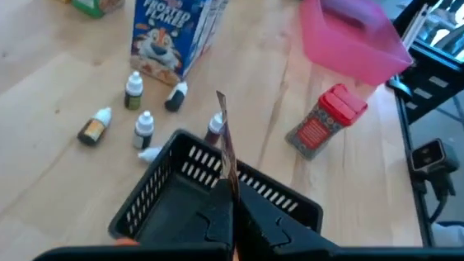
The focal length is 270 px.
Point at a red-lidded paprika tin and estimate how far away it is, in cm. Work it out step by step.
Location: (339, 107)
Endpoints: (298, 151), (351, 93)
Size in the image = √((351 − 298)² + (151 − 93)²) = 79 px
Real size ≈ 9.3 cm
Depth = focal length × real size ÷ size in the image = 270 × 9.3 ÷ 79 = 31.8 cm
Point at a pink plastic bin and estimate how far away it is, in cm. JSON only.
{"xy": [366, 33], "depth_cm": 63.6}
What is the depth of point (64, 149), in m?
0.260
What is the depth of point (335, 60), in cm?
49.0
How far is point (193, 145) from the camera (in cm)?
25.2
